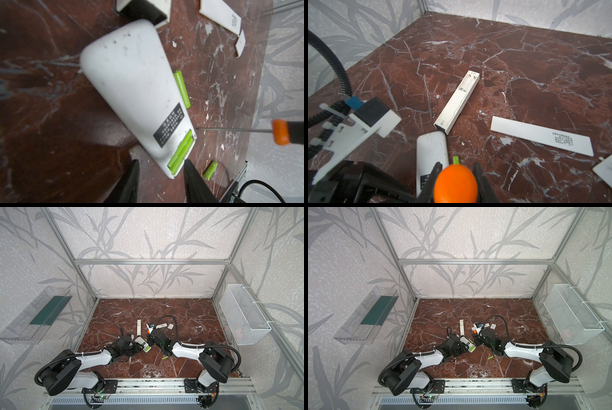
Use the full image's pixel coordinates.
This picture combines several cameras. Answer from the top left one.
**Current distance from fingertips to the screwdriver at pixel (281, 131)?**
0.097 m.

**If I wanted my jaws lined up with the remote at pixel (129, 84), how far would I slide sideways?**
Left 0.018 m.

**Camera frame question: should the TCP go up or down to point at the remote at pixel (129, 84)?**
Up.

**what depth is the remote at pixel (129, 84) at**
0.069 m.

